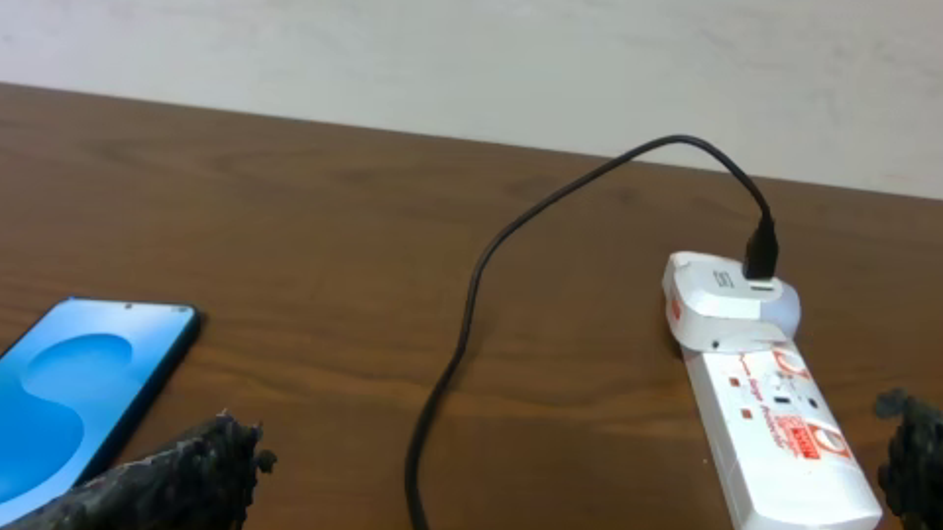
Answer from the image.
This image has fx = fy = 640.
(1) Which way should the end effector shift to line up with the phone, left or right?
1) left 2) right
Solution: 1
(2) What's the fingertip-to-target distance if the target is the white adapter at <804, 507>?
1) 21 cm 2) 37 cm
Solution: 1
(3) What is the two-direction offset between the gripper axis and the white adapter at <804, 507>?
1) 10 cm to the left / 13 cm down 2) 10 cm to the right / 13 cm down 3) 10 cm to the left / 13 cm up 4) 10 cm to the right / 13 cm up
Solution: 2
